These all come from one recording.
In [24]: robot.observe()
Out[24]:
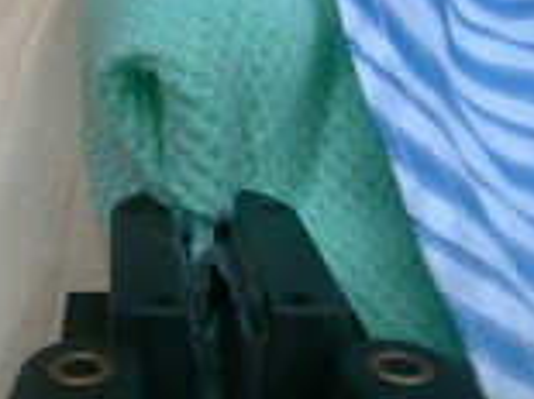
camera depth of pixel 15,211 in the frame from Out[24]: 4.6 inches
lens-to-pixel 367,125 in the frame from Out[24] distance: 4.3 inches
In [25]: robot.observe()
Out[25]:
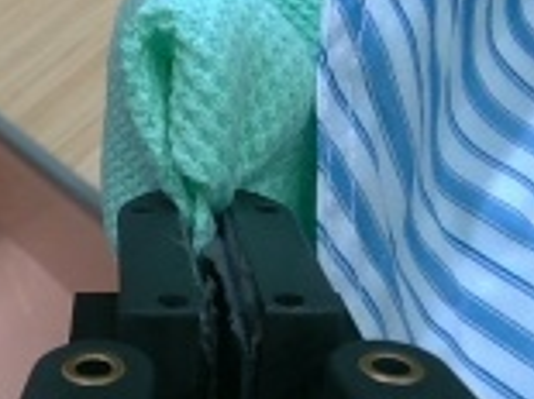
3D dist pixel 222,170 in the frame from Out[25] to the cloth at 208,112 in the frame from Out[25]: 0.3 inches
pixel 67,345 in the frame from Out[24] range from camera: 2.9 inches
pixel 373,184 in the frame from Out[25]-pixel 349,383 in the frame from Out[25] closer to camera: pixel 349,383 in the frame from Out[25]
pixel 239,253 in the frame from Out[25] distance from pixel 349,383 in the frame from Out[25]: 1.0 inches
